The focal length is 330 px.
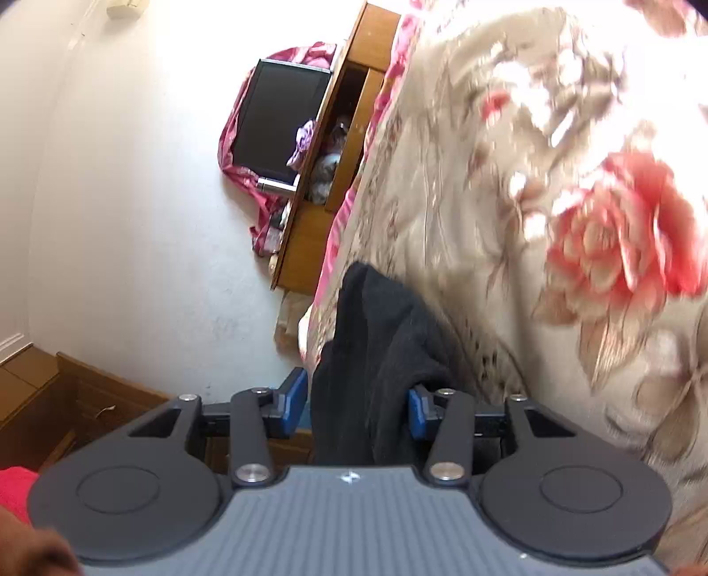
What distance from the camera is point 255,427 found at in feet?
0.239

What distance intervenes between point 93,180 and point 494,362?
2124mm

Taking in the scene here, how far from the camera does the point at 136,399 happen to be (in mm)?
1549

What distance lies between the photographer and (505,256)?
15.6cm

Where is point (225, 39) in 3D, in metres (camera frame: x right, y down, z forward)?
(-0.709, -1.478, 1.370)

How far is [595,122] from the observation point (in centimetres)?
10.6

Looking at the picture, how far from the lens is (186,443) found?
0.203 feet

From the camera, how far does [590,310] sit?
9.7cm

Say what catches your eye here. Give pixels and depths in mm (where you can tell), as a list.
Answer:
- wooden cabinet (336, 155): 1250 mm
- black pants (377, 345)
- floral bedspread (552, 200): 128 mm
- dark screen (279, 119): 1455 mm

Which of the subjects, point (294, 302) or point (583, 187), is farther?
point (294, 302)

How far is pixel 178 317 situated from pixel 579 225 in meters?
1.942

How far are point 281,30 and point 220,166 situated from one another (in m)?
0.907

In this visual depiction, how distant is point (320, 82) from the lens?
1.415 m

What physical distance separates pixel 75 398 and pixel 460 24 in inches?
94.20

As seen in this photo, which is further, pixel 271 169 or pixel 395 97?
pixel 271 169

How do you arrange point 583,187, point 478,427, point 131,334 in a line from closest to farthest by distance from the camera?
point 478,427, point 583,187, point 131,334

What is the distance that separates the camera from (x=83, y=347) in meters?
1.608

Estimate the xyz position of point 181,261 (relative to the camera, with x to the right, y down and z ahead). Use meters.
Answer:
(-0.927, -0.191, 1.651)
